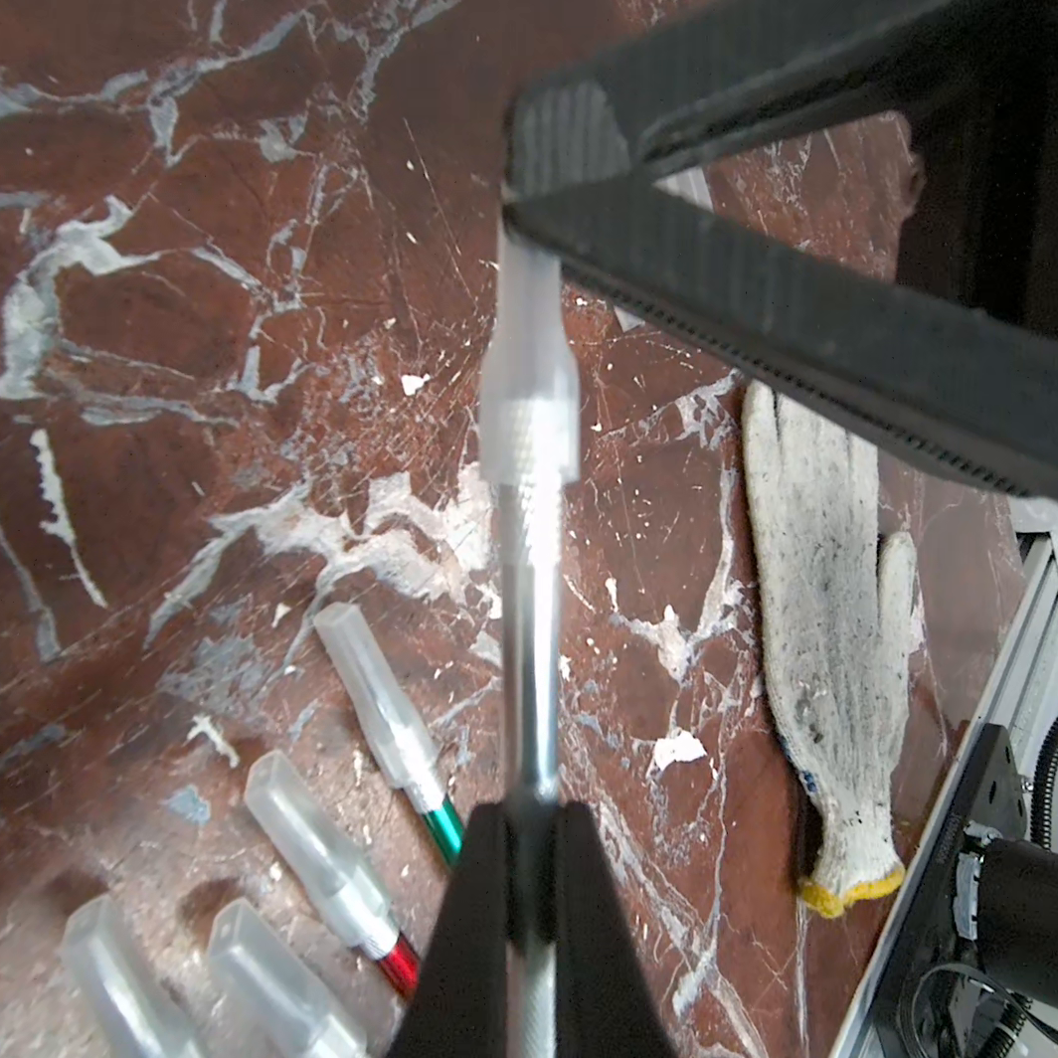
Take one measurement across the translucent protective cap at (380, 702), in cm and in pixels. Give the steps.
True size ≈ 5.1 cm
Edges: (331, 604), (434, 809)
Apparent size = √((434 − 331)² + (809 − 604)²) = 229 px
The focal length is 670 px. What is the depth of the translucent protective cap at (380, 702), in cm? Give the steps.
Depth = focal length × true size ÷ apparent size = 670 × 5.1 ÷ 229 = 14.9 cm
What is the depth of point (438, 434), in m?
0.175
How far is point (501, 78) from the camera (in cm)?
20.3
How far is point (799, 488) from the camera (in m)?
0.285
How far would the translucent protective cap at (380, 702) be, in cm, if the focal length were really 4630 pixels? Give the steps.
Depth = focal length × true size ÷ apparent size = 4630 × 5.1 ÷ 229 = 103.1 cm
